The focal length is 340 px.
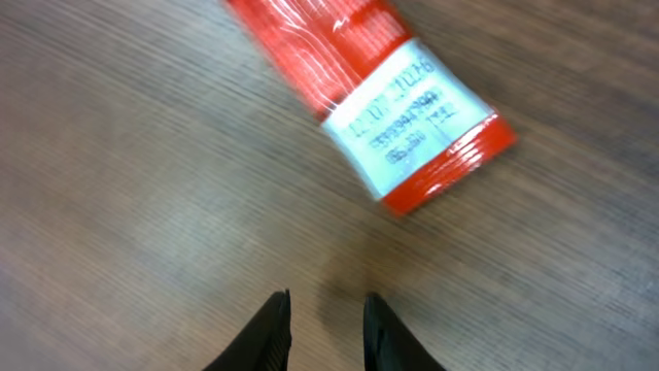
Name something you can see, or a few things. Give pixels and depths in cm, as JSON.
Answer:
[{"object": "white printed label", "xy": [404, 123], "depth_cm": 7.9}, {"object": "packet", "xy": [340, 52], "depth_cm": 8.1}]

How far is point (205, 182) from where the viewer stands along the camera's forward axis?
0.354 feet

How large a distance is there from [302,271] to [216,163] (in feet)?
0.142

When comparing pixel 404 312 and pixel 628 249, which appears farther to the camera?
pixel 404 312

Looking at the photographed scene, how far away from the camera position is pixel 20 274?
147 mm

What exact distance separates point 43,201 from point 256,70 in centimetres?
10.7

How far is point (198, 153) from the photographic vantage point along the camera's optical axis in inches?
4.17

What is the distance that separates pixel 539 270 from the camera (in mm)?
86

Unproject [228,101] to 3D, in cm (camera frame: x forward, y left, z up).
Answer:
(9.9, 2.9, 2.4)

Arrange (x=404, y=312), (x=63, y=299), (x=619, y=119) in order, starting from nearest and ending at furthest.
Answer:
(x=619, y=119) → (x=404, y=312) → (x=63, y=299)

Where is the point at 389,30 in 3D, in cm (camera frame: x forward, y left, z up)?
(7.7, -1.5, 3.6)

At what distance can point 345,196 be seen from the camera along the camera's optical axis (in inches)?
3.76

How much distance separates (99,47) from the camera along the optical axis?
10.7cm

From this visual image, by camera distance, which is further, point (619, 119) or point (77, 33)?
point (77, 33)

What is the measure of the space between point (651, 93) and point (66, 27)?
162 millimetres

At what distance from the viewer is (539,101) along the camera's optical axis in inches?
3.03

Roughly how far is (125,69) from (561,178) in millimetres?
129

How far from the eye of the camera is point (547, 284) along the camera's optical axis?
8.6 centimetres
